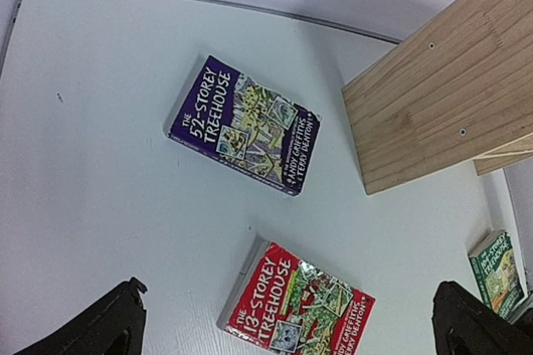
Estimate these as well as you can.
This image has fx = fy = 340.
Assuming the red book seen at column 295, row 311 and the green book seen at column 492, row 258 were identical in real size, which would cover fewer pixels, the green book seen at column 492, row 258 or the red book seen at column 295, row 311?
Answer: the green book
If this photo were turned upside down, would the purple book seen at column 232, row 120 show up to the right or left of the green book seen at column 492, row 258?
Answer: right
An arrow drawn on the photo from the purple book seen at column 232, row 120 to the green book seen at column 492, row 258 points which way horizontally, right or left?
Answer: right
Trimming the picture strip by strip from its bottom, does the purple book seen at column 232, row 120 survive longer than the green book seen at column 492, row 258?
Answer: yes
